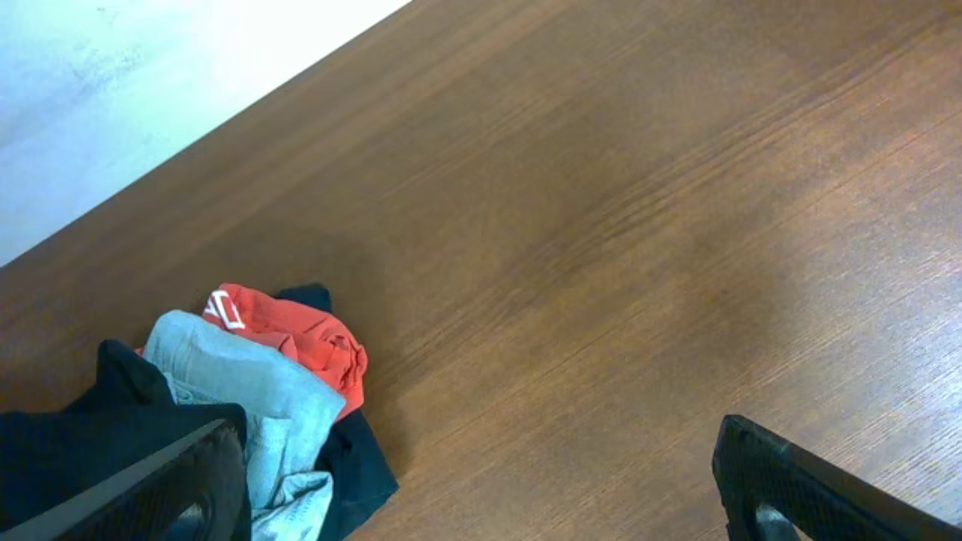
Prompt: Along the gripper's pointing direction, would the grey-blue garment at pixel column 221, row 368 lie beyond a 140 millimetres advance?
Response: Yes.

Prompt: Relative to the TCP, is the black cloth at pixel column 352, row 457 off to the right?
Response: No.

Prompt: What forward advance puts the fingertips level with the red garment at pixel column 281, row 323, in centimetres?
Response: 30.0 centimetres forward.

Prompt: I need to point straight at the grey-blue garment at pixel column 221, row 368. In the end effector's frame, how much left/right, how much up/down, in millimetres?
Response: The sideways and vertical offset from the gripper's axis to the grey-blue garment at pixel column 221, row 368 is 191 millimetres left and 149 millimetres down.

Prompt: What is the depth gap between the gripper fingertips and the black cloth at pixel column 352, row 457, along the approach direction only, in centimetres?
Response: About 21.5 centimetres along the axis.

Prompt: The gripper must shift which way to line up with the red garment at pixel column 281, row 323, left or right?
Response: Pretty sure it's left.

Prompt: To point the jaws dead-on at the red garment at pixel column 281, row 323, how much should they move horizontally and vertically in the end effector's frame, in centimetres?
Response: The sideways and vertical offset from the gripper's axis to the red garment at pixel column 281, row 323 is 18.0 centimetres left and 16.2 centimetres down.

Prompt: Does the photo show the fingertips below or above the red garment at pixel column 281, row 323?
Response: In the photo, the fingertips are below the red garment at pixel column 281, row 323.

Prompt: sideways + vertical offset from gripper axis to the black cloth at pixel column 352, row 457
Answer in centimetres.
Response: To line the gripper up with the black cloth at pixel column 352, row 457 in its own frame, it should move 10.4 centimetres left and 23.5 centimetres down.

